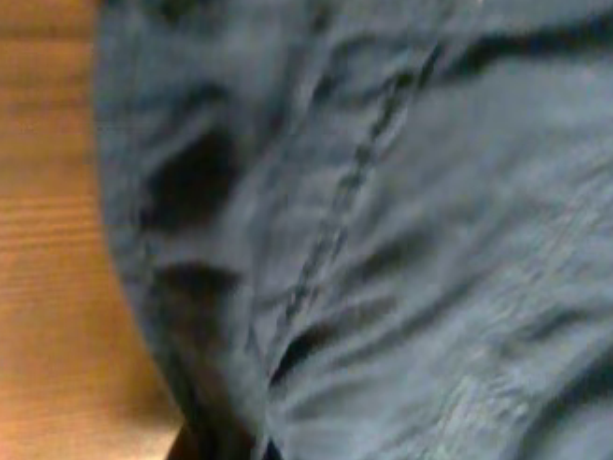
In camera coordinates, the spot at pixel column 2, row 53 has a depth of 8 centimeters.
In camera coordinates, the spot at pixel column 0, row 436 has a depth of 12 centimeters.
Checking the spot at pixel column 313, row 395 against the spot at pixel column 19, row 161, the one with less depth is the spot at pixel column 19, row 161.
The z-distance from the camera to the spot at pixel column 264, row 268 is 12 centimeters.
distance from the spot at pixel column 264, row 268 to the spot at pixel column 19, row 161 is roughly 5 centimeters
